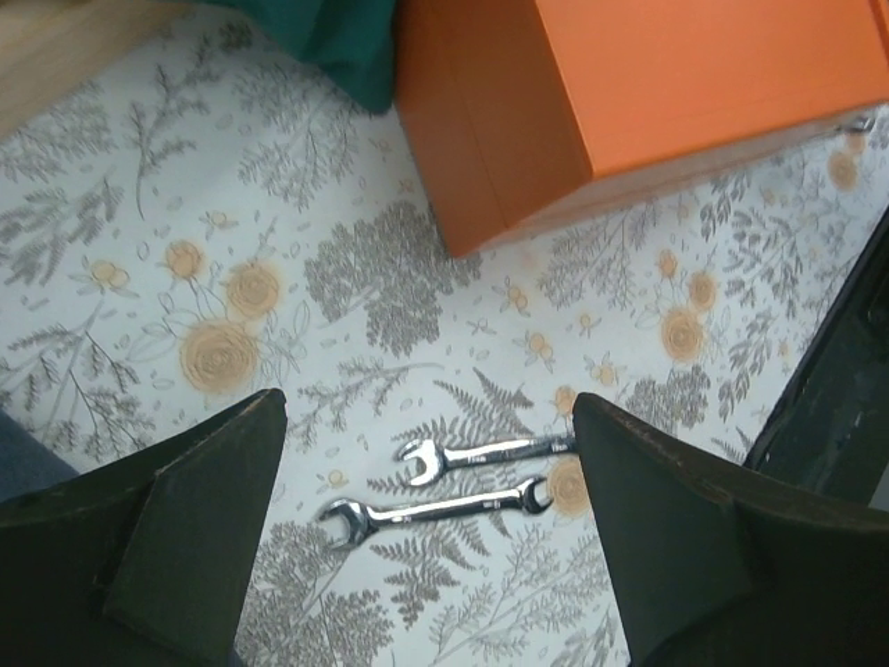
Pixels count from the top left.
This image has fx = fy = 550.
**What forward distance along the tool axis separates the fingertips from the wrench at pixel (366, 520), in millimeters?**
38 millimetres

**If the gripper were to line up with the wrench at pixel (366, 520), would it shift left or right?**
left

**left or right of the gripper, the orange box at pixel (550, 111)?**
right

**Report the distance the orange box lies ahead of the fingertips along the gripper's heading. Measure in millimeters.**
129 millimetres

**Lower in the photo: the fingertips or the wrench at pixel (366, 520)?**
the wrench at pixel (366, 520)

